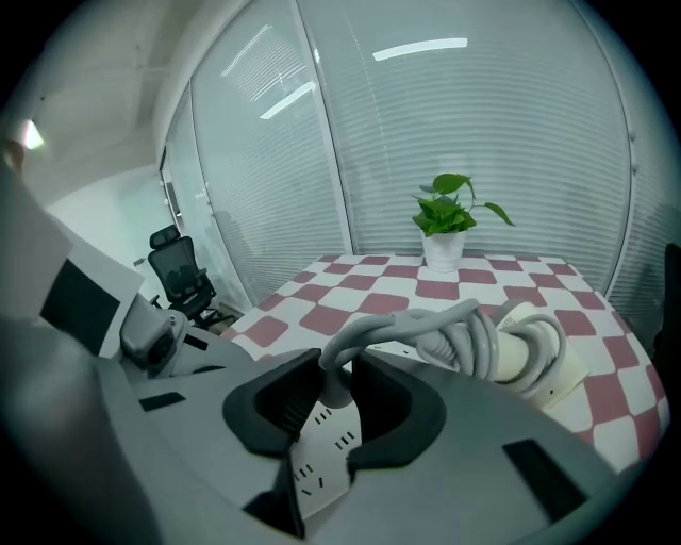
Distance, the table located at (350, 316) to the spot at pixel (298, 186)? Reply in plain English.
roughly 0.588 m
Compare the spot at pixel (268, 245) with the table located at (350, 316): which one is closer to the camera? Reply in plain English.
Should be the table located at (350, 316).
In terms of depth, which comes first from the camera: the spot at pixel (294, 200) or the spot at pixel (339, 148)? Reply in plain English.
The spot at pixel (339, 148) is nearer the lens.
How much distance lies between the spot at pixel (294, 200) and the spot at pixel (268, 245), point to point? Reply in plain English.
Estimated: 0.348 m.
From where this photo was taken, how far away is the spot at pixel (298, 186)? Reply in plain English.
The spot at pixel (298, 186) sits about 0.624 m away.
